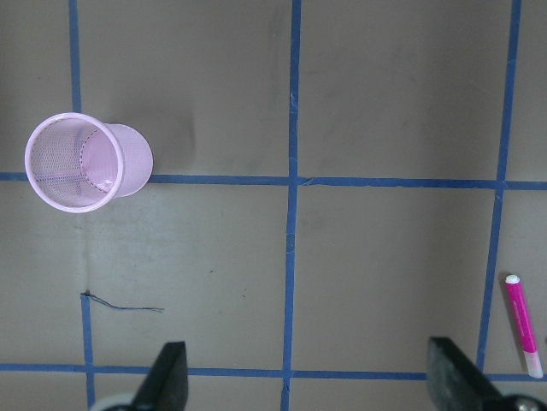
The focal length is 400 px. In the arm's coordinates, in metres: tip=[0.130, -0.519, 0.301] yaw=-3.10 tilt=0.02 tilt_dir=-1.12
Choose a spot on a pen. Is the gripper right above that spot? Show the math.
Pen: at (514, 286)
Where the gripper would land: (288, 231)
Offset right in the picture: about 0.263 m
Offset up in the picture: about -0.069 m
Picture right, in the arm's axes = (cos(yaw), sin(yaw)) = (cos(-3.10), sin(-3.10)) = (-0.999, -0.042)
Picture up, in the arm's axes = (-sin(yaw), cos(yaw)) = (0.042, -0.999)
Move = offset right * picture right + offset up * picture up = 0.263 * (-0.999, -0.042) + (-0.069) * (0.042, -0.999) = (-0.266, 0.058) m
Goal = tip + move = (0.130, -0.519) + (-0.266, 0.058) = (-0.136, -0.461) m
Distance to move = sqrt((-0.266)^2 + 0.058^2) = 0.272 m
Lined up (within 0.02 m)? 0.272 >= 0.02, so no
